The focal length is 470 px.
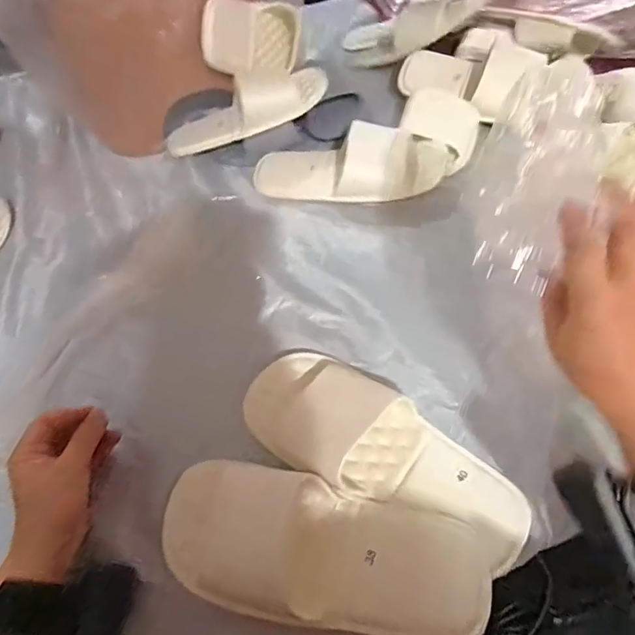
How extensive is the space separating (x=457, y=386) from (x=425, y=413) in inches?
1.64

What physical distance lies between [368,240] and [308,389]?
0.218m

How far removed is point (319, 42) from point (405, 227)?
44.3 centimetres

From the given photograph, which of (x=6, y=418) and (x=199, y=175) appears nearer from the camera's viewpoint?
(x=6, y=418)

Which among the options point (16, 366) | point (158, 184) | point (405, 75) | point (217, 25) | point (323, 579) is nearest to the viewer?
point (323, 579)

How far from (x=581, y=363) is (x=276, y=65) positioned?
60.2 centimetres

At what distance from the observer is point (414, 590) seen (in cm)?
35.0

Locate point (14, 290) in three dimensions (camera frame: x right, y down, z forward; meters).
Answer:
(-0.349, -0.031, 0.540)

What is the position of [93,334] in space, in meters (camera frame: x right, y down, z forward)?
(-0.245, 0.019, 0.511)

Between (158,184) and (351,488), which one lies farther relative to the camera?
(158,184)

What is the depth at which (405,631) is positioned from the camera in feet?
1.112

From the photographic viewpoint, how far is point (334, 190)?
58.9cm

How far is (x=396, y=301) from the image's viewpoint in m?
0.524

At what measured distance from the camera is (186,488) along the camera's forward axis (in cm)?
39.4

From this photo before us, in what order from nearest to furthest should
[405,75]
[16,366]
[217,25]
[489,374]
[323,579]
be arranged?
[323,579] → [489,374] → [16,366] → [217,25] → [405,75]

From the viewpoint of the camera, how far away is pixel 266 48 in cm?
65.9

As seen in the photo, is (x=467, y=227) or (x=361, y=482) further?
(x=467, y=227)

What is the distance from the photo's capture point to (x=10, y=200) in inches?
23.78

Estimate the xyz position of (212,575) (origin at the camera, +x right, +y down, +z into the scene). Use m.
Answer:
(-0.082, 0.201, 0.364)

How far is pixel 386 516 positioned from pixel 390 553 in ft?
0.090

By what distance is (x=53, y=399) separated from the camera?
472mm

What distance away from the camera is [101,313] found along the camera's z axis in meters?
0.522

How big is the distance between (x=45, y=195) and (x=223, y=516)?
50.1 cm
